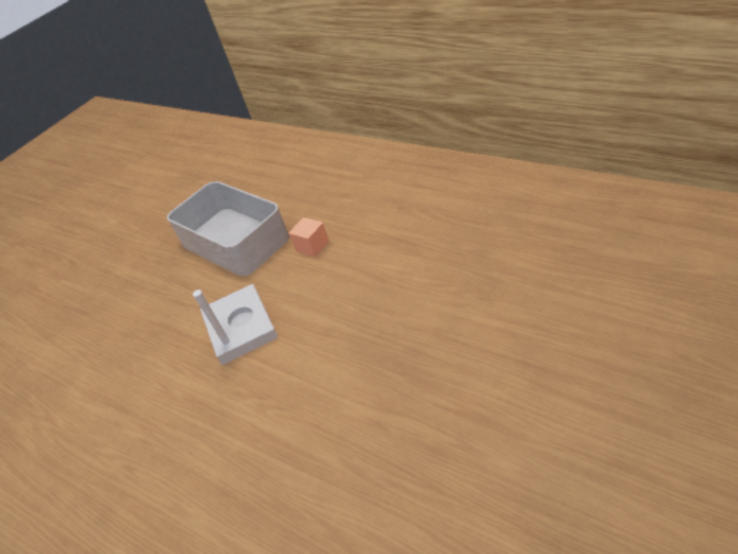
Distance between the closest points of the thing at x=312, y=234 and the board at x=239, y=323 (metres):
0.06
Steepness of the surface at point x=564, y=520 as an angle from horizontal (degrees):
0
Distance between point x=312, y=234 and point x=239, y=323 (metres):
0.11
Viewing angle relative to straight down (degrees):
47
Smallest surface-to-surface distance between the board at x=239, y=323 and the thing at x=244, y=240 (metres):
0.03
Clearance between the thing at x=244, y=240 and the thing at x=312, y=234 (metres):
0.02
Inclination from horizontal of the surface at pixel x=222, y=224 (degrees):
0
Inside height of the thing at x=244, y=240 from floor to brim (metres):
0.04
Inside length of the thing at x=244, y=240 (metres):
0.12
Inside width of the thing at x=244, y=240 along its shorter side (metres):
0.07
